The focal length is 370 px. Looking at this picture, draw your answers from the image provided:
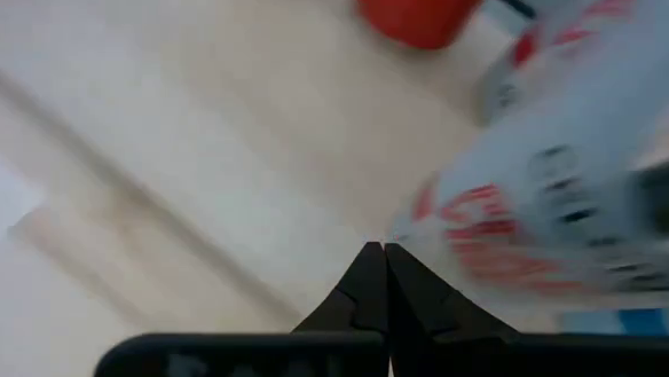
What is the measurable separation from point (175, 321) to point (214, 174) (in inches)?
2.97

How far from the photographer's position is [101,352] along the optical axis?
0.549 feet

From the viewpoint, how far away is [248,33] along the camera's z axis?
0.597 feet

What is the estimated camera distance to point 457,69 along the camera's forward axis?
0.201m

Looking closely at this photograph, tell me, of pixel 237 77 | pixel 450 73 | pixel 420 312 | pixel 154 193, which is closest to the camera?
pixel 420 312

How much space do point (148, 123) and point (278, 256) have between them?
0.079m

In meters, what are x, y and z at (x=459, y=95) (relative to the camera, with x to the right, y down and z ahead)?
(0.067, -0.049, 0.195)

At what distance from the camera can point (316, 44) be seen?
0.187m

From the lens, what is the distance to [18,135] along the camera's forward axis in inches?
7.53

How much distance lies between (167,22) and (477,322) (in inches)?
7.19

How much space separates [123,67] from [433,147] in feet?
0.478

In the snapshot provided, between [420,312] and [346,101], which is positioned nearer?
[420,312]

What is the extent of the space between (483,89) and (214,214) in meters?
0.148

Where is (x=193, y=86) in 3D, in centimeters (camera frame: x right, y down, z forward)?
(-6.3, -4.5, 16.8)

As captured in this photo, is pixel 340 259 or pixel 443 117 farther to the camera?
pixel 443 117

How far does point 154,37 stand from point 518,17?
8.05 inches

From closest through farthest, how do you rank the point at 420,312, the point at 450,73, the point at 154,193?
the point at 420,312
the point at 154,193
the point at 450,73

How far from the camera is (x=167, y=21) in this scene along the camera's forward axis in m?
0.176

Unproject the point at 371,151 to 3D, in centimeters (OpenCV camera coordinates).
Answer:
(1.8, -1.7, 17.5)

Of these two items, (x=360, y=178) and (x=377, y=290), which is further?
(x=360, y=178)

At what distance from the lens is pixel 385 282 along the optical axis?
0.078 m

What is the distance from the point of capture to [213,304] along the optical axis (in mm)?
182

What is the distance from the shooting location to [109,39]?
0.168 meters
